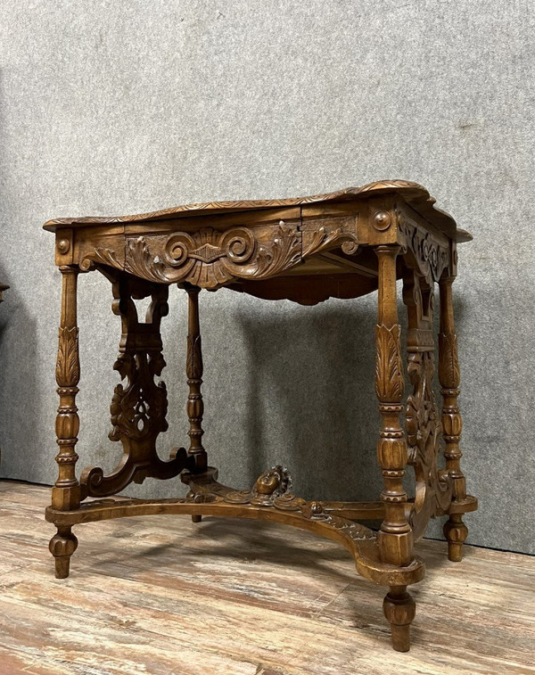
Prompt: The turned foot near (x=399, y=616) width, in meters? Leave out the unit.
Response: 0.05

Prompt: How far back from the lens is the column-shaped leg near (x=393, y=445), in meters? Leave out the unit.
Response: 1.62

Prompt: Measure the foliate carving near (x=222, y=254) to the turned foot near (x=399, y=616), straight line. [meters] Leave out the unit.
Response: 0.72

